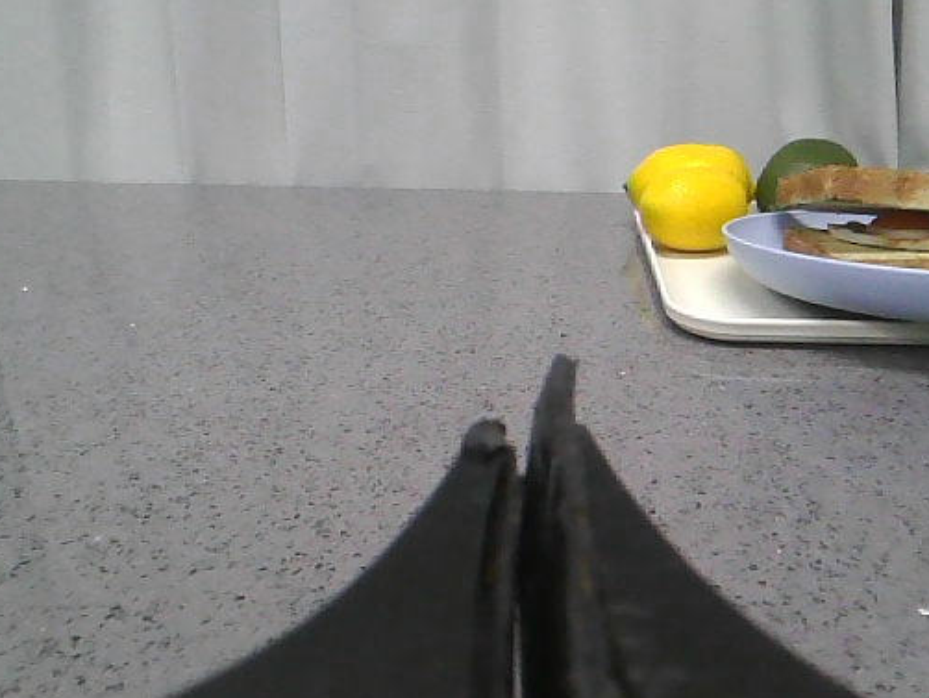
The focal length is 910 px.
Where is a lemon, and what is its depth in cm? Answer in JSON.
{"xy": [687, 206], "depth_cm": 57.7}
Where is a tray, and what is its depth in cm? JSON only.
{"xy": [711, 299], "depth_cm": 51.5}
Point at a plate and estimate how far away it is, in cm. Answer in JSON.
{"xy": [892, 293], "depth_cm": 41.2}
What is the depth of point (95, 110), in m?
0.774
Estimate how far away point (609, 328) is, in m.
0.473
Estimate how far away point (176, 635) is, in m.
0.249
